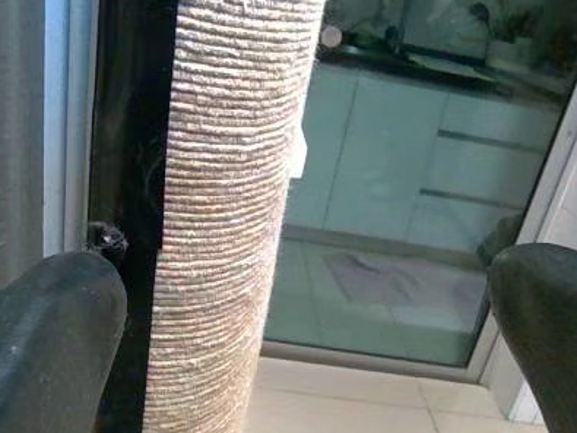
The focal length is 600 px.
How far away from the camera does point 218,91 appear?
0.304 ft

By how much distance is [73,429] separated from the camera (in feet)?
0.25

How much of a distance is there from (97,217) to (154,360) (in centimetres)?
3.4

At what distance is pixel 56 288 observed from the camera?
0.07 metres

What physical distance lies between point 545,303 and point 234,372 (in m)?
0.07

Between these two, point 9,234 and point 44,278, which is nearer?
point 44,278

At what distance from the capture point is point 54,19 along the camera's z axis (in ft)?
0.27

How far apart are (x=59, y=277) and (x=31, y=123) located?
3.7cm

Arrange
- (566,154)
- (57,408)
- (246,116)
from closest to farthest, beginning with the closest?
(57,408) < (246,116) < (566,154)

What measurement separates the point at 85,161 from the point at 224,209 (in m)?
0.03

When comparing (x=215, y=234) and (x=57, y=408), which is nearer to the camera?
(x=57, y=408)

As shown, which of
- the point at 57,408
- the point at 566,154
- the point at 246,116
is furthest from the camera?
the point at 566,154

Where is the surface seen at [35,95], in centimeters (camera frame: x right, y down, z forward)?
(-4.3, -2.1, 9.8)

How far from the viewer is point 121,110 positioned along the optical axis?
3.38 inches

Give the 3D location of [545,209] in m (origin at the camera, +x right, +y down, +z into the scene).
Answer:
(0.504, -0.013, 1.162)

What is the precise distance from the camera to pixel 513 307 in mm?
95

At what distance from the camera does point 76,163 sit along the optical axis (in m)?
0.09

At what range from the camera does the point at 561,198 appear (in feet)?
3.70

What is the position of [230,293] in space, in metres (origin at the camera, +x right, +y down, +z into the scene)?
(-0.012, 0.015, 0.117)

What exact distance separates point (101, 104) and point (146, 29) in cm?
1.3

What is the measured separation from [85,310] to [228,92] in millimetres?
40

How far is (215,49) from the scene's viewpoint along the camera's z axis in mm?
89
